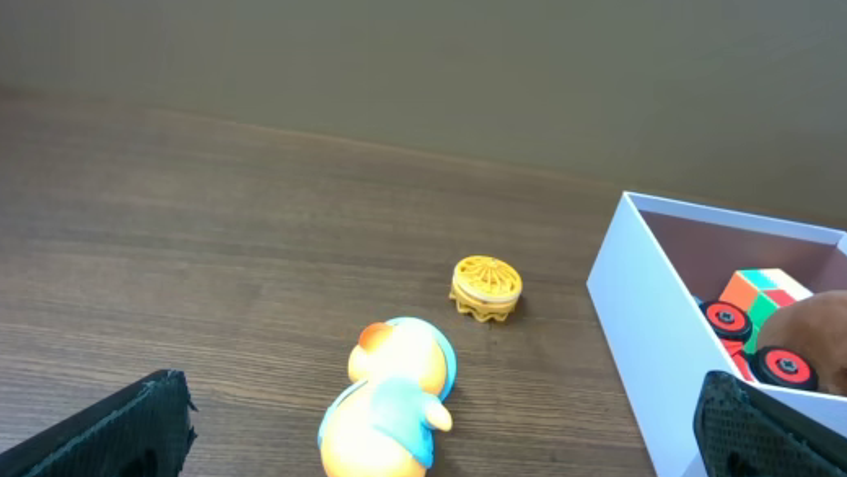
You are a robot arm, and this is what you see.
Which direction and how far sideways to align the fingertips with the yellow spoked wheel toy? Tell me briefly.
From here, 0.030 m right.
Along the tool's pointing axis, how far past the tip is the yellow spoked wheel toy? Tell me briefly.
About 0.252 m, forward only.
